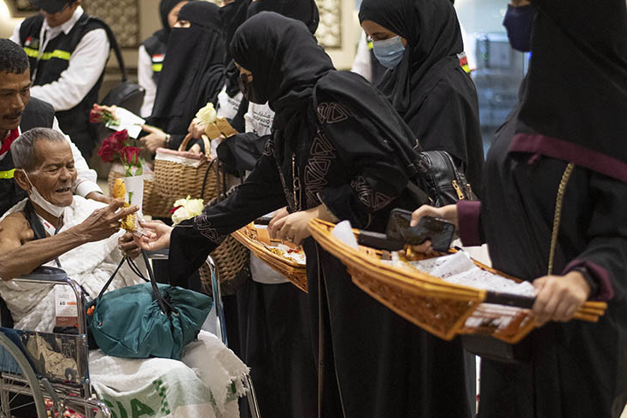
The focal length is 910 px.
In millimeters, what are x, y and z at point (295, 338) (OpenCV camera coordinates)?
(-68, 506, 3529)

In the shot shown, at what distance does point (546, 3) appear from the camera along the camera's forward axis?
1.88 metres

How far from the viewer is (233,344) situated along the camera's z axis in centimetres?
376

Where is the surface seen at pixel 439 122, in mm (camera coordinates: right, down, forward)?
(390, -267, 2838)

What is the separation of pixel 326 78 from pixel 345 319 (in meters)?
0.64

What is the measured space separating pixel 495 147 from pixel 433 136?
782 mm

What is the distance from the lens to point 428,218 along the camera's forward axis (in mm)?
2117

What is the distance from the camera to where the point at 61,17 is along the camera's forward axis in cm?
519

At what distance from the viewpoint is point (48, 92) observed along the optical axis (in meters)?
5.01

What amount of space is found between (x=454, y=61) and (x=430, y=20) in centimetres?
15

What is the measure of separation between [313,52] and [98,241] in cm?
106

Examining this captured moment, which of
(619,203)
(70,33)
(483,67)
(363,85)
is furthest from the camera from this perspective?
(483,67)

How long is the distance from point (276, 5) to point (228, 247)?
965 millimetres

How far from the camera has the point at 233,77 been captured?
4.02m

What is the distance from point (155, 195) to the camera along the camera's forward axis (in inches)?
157

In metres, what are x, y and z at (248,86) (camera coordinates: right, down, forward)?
(-0.19, -0.35, 2.62)

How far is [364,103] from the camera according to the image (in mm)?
2324

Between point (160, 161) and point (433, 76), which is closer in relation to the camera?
point (433, 76)

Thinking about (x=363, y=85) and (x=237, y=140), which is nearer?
(x=363, y=85)

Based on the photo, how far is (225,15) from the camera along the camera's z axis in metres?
4.04

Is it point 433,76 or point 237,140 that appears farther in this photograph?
point 237,140

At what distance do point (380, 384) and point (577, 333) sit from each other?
2.02 feet

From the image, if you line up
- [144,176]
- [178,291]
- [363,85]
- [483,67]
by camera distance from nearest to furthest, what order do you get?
[363,85], [178,291], [144,176], [483,67]
